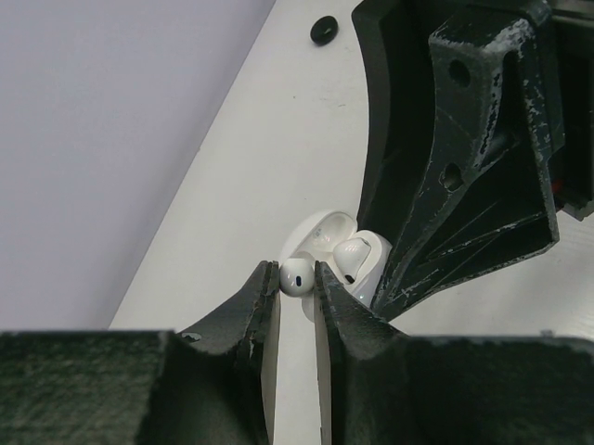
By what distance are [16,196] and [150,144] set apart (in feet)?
0.725

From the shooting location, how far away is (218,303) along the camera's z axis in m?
0.523

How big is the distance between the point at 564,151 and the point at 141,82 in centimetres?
64.9

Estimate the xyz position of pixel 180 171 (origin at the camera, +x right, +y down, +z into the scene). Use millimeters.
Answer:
(-228, -108, 710)

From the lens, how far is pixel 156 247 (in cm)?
66.0

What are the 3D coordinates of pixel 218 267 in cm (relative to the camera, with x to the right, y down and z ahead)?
(-11.9, 6.2, 55.0)

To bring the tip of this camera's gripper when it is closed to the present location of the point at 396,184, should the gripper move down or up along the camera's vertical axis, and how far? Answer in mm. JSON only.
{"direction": "up", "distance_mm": 36}

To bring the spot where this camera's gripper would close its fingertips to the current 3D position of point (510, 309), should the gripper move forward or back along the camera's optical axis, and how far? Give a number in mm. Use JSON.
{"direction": "forward", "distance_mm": 172}

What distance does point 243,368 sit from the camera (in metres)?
0.066

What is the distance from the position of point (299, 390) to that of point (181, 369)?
40.0cm

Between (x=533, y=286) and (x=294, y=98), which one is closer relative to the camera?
(x=533, y=286)

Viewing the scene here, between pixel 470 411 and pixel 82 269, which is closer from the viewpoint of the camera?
pixel 470 411

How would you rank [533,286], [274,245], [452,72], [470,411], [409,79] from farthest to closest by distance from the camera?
[274,245], [533,286], [409,79], [452,72], [470,411]

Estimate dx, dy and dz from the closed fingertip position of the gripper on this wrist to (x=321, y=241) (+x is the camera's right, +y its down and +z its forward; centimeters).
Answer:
(1.1, -1.1, 1.2)

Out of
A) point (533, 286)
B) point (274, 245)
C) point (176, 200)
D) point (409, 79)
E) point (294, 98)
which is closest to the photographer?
point (409, 79)

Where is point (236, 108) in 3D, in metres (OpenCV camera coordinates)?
(-0.115, -0.222, 0.681)

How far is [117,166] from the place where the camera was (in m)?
0.624

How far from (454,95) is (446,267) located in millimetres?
80

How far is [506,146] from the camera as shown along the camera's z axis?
0.110 meters

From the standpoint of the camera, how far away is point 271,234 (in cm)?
51.4

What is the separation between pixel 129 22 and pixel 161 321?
484 mm

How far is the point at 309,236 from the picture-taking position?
0.522 ft

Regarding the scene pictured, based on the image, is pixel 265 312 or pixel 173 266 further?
pixel 173 266

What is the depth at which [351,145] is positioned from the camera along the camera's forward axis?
49.1 cm

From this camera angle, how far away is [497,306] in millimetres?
328

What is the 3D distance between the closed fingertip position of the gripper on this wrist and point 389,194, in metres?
0.052

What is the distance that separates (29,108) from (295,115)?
1.271 feet
